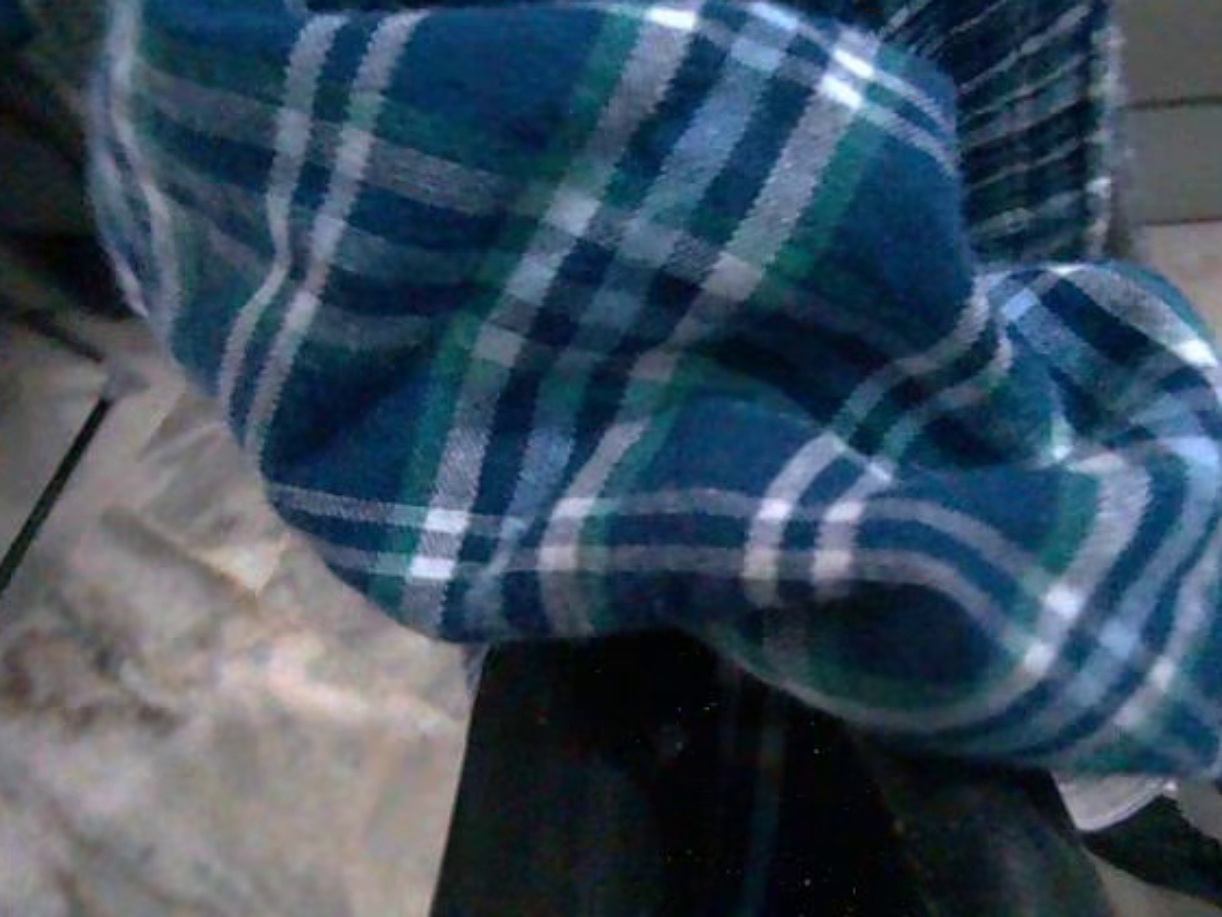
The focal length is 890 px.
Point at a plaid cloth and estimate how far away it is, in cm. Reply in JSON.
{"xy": [618, 241], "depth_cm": 5.7}
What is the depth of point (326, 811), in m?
0.797
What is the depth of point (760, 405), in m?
0.061
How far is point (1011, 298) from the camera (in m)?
0.071
